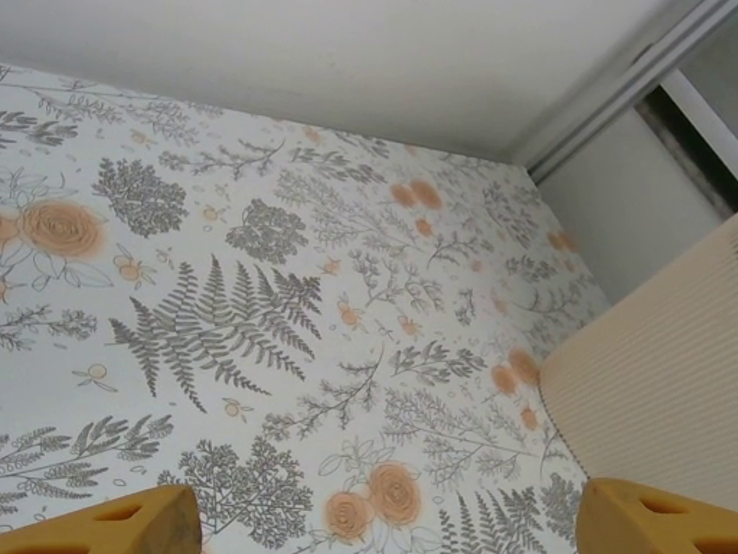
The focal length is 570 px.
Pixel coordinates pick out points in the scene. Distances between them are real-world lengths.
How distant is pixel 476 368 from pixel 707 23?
1.752 ft

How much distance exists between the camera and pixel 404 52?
59.9 cm

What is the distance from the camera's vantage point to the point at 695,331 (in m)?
0.402

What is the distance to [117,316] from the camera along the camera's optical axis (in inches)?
12.29

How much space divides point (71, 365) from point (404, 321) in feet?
0.812

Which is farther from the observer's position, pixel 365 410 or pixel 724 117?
pixel 724 117

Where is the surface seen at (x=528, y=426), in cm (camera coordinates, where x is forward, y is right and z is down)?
(47.3, 13.5, 12.6)

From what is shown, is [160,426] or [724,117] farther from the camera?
[724,117]

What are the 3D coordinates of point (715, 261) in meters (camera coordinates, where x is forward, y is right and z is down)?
(0.387, 0.240, -0.010)

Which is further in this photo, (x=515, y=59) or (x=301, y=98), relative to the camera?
(x=515, y=59)

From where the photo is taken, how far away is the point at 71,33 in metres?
0.430

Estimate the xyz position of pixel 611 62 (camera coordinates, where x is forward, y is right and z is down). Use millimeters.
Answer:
(763, 326, -287)

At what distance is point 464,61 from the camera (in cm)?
65.1

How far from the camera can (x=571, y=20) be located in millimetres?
668

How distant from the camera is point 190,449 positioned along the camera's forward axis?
29.3cm

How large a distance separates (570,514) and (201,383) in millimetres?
310

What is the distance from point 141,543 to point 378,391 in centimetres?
32.7

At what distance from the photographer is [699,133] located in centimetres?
75.0

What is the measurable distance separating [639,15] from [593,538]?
2.597 feet

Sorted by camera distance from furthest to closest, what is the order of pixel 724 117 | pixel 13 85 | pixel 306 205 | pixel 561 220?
1. pixel 561 220
2. pixel 724 117
3. pixel 306 205
4. pixel 13 85

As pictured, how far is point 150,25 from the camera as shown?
17.78 inches

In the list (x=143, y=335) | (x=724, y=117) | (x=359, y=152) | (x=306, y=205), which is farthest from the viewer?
(x=724, y=117)

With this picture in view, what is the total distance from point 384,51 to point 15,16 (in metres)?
0.323
